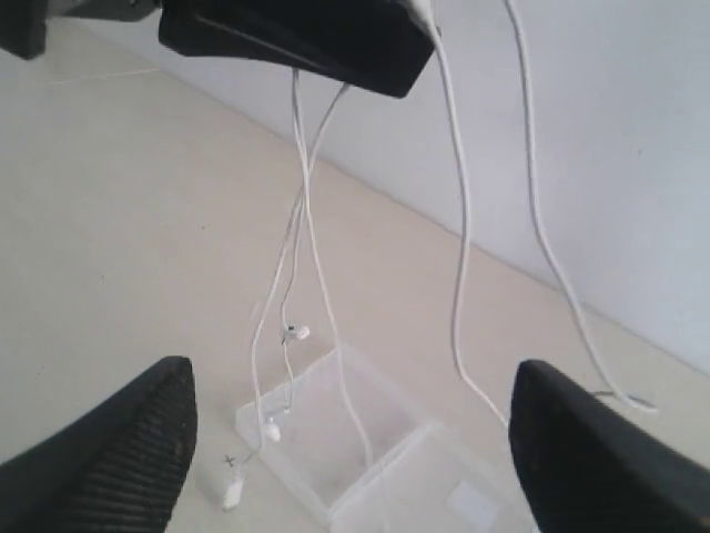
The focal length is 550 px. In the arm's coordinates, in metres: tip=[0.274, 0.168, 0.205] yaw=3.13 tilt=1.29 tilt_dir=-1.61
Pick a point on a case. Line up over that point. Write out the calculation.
Case: pixel (316, 450)
Spot straight below the gripper: below the image
Error right in the image: about 0.006 m
Error up in the image: about 0.147 m
Image right, in the arm's axes = (cos(yaw), sin(yaw)) = (cos(3.13), sin(3.13)) = (-1.000, 0.012)
Image up, in the arm's axes = (-sin(yaw), cos(yaw)) = (-0.012, -1.000)
Move = error right * image right + error up * image up = 0.006 * (-1.000, 0.012) + 0.147 * (-0.012, -1.000) = (-0.008, -0.147) m
New position = tip + move = (0.274, 0.168) + (-0.008, -0.147) = (0.266, 0.021) m
Length of the move = sqrt((-0.008)^2 + (-0.147)^2) = 0.147 m
Lined up before the move (within 0.02 m)? 0.147 >= 0.02, so no
